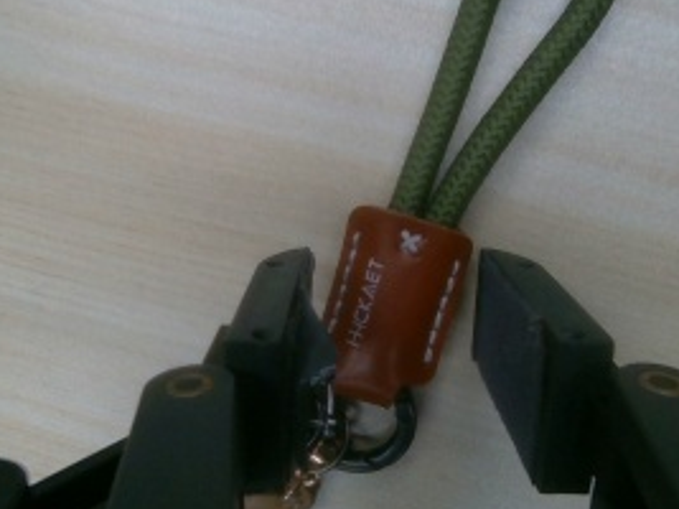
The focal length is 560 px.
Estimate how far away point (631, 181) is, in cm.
11.5
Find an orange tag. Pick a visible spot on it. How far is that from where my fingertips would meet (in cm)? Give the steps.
Where the fingertips would meet: at (388, 286), depth ≈ 11.2 cm
Orange tag: at (403, 260), depth ≈ 10.0 cm
Forward = object depth - fingertip depth = 10.0 - 11.2 = -1.2 cm
Right of the fingertips ≈ 0.2 cm
Down from the fingertips ≈ -0.5 cm
Total distance = sqrt(forward^2 + right^2 + down^2) = sqrt((-1.2)^2 + 0.2^2 + (-0.5)^2) = 1.3 cm
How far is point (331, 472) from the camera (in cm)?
13.2
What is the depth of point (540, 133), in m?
0.116
